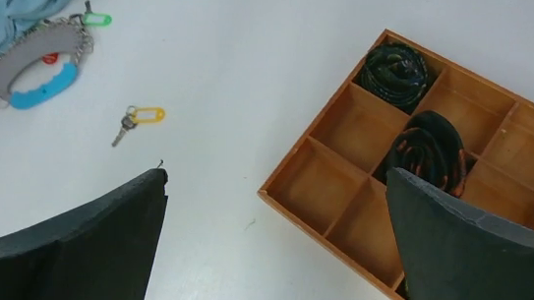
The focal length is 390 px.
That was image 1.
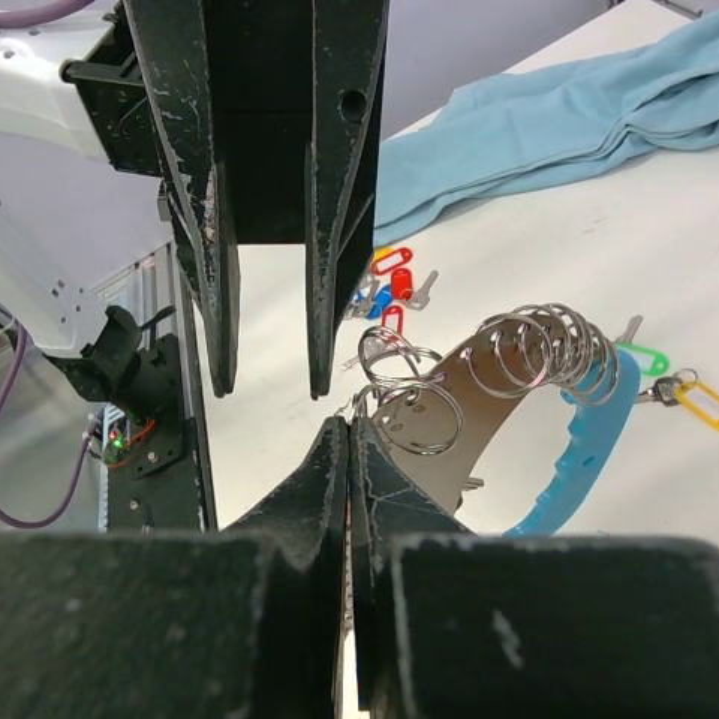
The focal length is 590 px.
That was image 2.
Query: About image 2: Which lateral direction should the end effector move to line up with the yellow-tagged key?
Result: right
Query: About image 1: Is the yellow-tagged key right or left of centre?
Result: left
